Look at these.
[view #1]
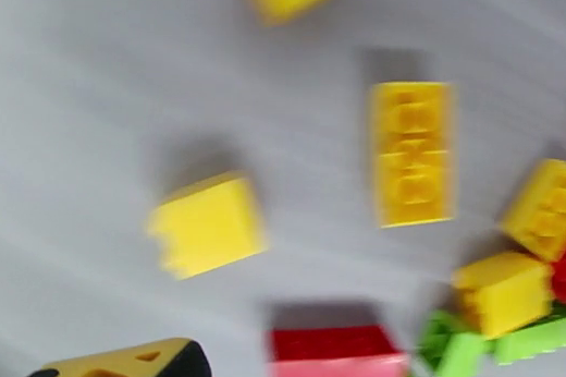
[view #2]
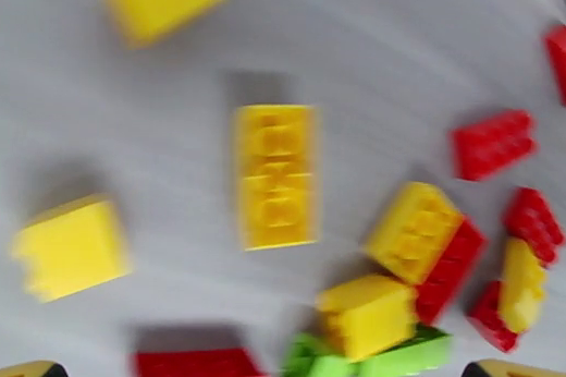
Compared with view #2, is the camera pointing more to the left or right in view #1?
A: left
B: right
A
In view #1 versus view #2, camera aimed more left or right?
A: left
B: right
A
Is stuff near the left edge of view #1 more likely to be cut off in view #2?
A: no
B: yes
B
